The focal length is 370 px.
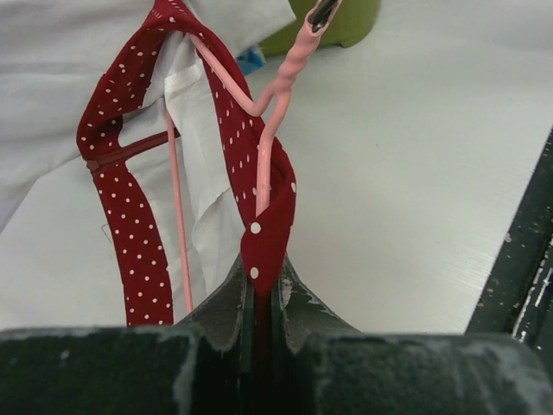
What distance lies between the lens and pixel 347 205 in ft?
1.54

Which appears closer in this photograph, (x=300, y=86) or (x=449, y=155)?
(x=449, y=155)

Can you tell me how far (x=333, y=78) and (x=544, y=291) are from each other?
1.201ft

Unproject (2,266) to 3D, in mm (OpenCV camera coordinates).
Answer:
(-461, 99, 611)

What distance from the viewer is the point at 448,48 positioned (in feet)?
1.64

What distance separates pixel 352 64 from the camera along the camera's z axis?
0.54m

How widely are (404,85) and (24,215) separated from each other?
64.9 centimetres

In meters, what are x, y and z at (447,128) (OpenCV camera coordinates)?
(0.210, -0.098, 0.464)

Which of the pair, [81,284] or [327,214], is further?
[81,284]

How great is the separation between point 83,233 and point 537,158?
626mm

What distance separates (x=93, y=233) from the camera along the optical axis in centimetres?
57.3

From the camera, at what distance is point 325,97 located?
53.1cm

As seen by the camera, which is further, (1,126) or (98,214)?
(98,214)

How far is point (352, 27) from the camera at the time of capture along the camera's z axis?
0.51m

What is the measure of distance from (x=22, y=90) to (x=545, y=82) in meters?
0.54

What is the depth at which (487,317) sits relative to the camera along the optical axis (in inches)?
15.11

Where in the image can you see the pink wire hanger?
(270, 121)

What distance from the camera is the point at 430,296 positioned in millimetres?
407
